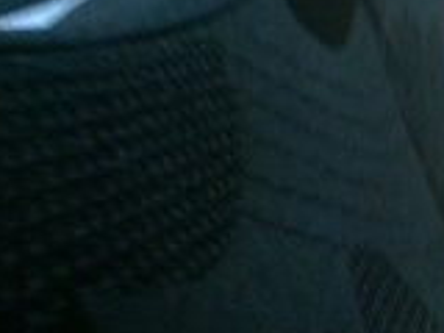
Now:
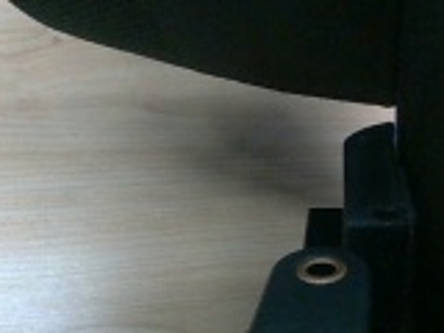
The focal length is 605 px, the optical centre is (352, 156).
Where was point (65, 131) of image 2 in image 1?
out of view
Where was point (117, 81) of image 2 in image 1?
out of view
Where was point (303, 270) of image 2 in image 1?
on the gripper
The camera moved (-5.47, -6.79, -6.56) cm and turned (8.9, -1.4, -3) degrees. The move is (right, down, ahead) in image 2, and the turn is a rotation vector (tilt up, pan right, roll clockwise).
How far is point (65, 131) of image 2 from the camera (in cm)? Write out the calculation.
Match in image 1: out of view, so can't triangulate
Depth ≈ 23.7 cm
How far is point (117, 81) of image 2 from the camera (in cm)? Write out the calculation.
Match in image 1: out of view, so can't triangulate
Depth ≈ 25.9 cm
